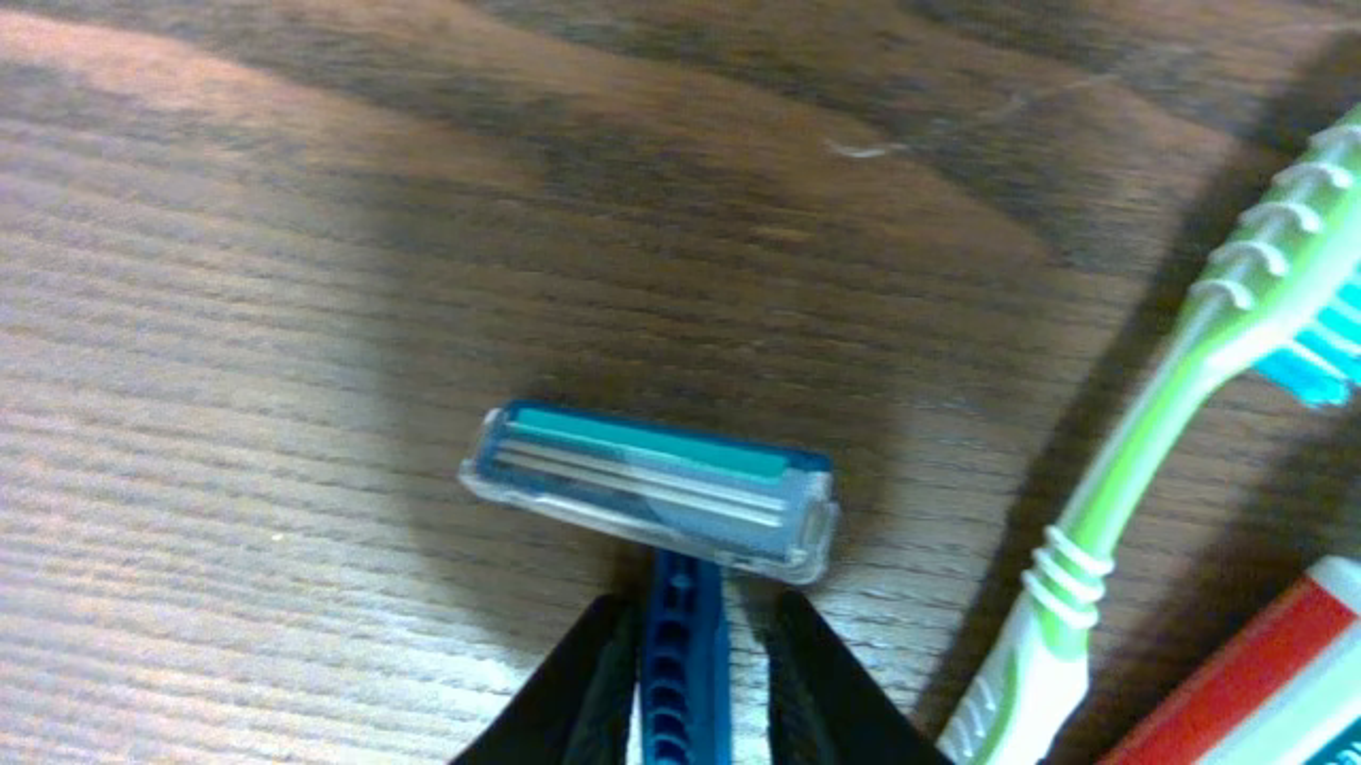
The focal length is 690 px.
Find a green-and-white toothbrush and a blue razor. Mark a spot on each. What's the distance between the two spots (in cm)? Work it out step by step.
Green-and-white toothbrush: pixel (1268, 317), depth ≈ 7.6 cm
Blue razor: pixel (715, 498), depth ≈ 8.0 cm
Difference in the image plane ≈ 6.5 cm
Depth difference = 8.0 − 7.6 = 0.4 cm
Distance = √(difference in the image plane² + depth difference²) = √(6.5² + 0.4²) = 6.5 cm
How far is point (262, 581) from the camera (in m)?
0.095
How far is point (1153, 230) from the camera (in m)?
0.080
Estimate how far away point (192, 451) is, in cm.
9.0
